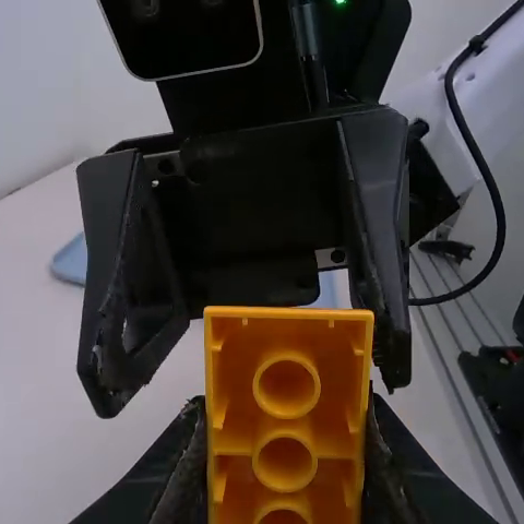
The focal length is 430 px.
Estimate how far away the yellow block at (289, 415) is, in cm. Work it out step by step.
Real span ≈ 3.1 cm
Edge pixels: (206, 415), (366, 415)
Apparent span = 366 - 206 = 160 px
Depth = focal length · real span / apparent span = 430 · 3.1 / 160 = 8.3 cm
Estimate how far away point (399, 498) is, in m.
0.060
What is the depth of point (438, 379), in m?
0.545
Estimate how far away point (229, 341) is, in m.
0.084
